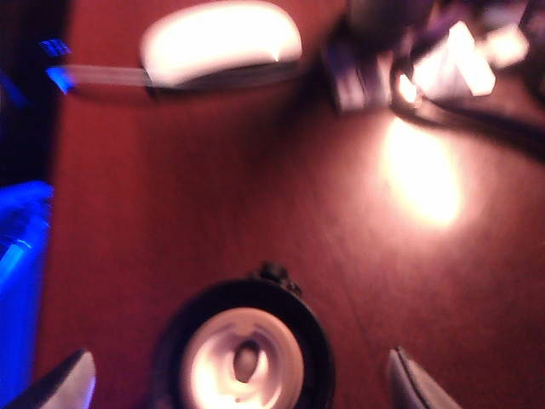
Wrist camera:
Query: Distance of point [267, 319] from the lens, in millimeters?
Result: Approximately 139 mm.
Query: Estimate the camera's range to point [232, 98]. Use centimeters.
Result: Depth: 26.5 cm.
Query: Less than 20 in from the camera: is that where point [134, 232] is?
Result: Yes.
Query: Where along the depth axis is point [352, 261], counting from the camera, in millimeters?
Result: Somewhere near 196 mm.
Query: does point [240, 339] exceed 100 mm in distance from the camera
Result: Yes.
